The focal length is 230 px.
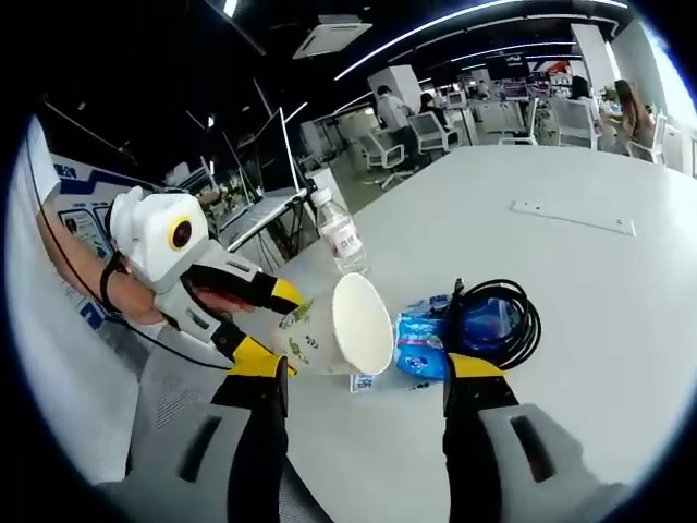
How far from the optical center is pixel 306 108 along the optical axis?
4.319 m

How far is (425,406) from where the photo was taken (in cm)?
19.0

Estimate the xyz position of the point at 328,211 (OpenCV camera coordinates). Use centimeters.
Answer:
(-4.7, -6.7, 35.3)

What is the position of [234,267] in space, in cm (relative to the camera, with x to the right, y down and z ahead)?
(-11.4, 1.1, 18.9)

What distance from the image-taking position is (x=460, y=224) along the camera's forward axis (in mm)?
434

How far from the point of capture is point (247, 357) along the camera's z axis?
0.143m

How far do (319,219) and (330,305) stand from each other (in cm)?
25.2

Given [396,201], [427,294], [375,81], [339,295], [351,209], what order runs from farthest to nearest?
[375,81]
[351,209]
[396,201]
[427,294]
[339,295]

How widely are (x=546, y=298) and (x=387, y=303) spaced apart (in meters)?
0.233

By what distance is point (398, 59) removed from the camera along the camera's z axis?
360.4 cm

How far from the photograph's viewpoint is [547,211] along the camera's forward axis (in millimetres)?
340

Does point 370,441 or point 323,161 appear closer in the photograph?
point 370,441

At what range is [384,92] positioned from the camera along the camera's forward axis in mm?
3009

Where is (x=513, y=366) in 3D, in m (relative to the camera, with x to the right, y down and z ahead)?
(0.148, 0.107, 0.164)

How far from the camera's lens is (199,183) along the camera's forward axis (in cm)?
358.1

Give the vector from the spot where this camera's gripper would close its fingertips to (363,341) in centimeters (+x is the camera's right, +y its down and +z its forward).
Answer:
(-0.9, -0.1, 1.0)

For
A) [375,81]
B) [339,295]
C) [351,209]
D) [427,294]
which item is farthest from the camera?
[375,81]

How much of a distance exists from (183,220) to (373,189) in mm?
3439

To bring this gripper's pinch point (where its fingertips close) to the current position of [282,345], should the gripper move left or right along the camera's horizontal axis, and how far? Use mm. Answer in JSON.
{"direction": "left", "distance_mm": 67}

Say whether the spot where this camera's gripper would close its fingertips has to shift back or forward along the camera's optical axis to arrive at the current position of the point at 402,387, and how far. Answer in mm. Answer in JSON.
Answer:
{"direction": "forward", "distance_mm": 85}

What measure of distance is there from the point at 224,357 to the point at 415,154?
3.178m

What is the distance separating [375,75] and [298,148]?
7.820ft

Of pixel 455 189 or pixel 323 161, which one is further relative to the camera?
pixel 323 161

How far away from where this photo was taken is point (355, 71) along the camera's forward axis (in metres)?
3.853

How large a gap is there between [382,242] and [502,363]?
14.32 inches

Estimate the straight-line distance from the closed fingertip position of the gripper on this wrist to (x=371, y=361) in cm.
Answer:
1.4

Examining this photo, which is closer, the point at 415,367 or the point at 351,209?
the point at 415,367
